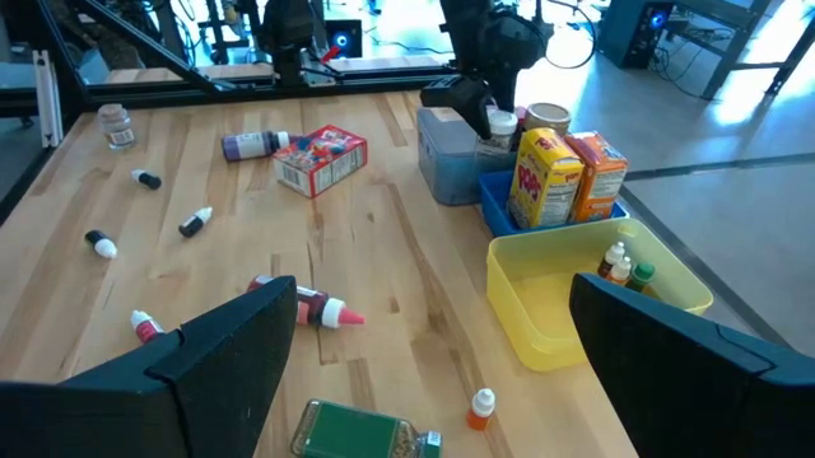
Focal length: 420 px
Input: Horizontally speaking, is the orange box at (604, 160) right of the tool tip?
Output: yes
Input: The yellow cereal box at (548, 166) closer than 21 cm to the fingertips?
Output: no
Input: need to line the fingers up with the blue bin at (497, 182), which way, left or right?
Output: right
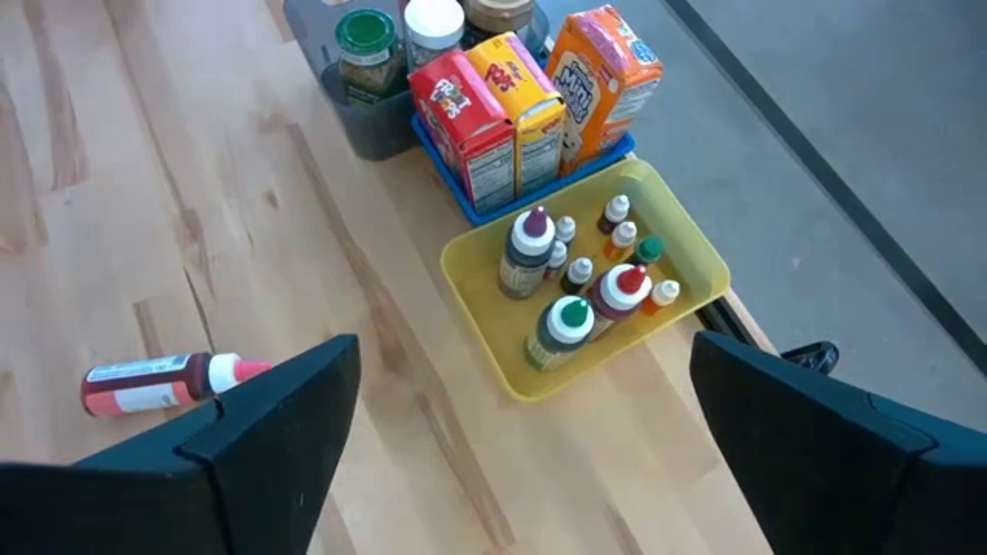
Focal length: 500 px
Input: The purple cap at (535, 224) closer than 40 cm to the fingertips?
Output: yes
